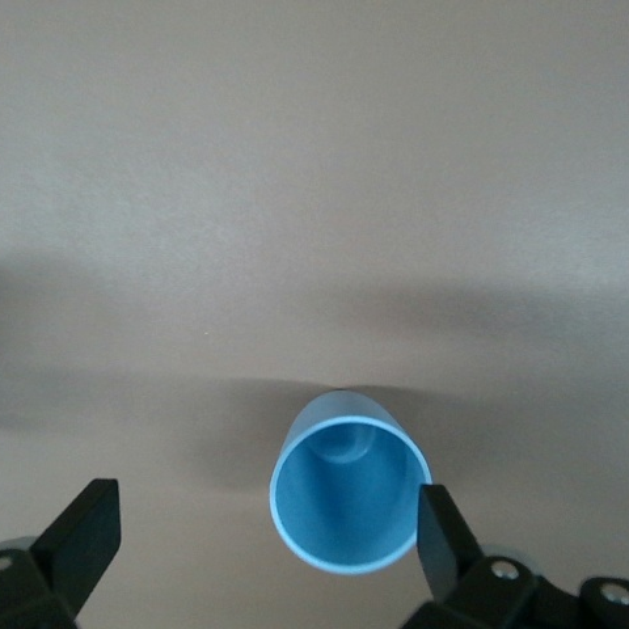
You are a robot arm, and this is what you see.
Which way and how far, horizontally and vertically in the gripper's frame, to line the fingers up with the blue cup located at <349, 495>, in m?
Right: 0.039 m, down: 0.058 m

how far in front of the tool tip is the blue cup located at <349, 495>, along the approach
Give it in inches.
5.6 in

